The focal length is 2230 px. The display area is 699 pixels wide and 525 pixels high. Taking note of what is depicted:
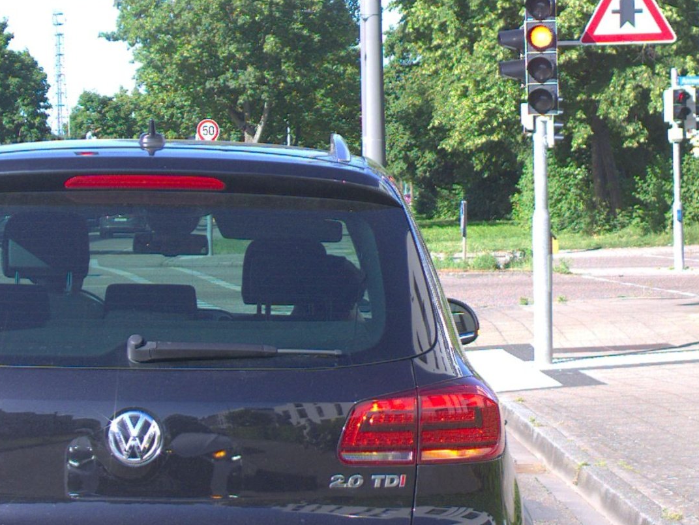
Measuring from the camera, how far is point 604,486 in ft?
38.4

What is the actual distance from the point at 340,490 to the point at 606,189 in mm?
52339

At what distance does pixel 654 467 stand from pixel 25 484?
7745mm

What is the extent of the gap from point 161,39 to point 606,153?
1793cm

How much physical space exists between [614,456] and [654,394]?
3.77 meters

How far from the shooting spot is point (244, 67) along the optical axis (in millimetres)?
68860

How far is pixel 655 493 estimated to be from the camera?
10972mm

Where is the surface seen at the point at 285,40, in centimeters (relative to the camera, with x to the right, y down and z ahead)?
(-194, -676, 6845)

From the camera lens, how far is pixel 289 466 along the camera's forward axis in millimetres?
4697

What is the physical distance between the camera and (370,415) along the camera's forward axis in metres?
4.82

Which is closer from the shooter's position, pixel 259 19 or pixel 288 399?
pixel 288 399

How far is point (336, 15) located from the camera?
6703 centimetres

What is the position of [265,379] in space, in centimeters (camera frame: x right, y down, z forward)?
(-18, 24, 469)

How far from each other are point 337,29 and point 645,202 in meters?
17.8

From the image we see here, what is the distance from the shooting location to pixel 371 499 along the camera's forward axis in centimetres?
473

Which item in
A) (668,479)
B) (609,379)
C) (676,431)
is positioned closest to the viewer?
(668,479)

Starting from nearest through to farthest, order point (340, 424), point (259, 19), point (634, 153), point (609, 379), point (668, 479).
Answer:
point (340, 424) < point (668, 479) < point (609, 379) < point (634, 153) < point (259, 19)

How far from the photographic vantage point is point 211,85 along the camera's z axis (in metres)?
71.3

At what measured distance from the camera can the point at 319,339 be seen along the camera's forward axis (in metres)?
4.83

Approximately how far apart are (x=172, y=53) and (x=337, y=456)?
208 ft

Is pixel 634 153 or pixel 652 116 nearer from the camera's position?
pixel 652 116

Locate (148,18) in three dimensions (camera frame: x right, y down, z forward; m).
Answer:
(-6.16, -7.41, 68.12)

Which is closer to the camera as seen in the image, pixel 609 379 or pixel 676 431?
pixel 676 431
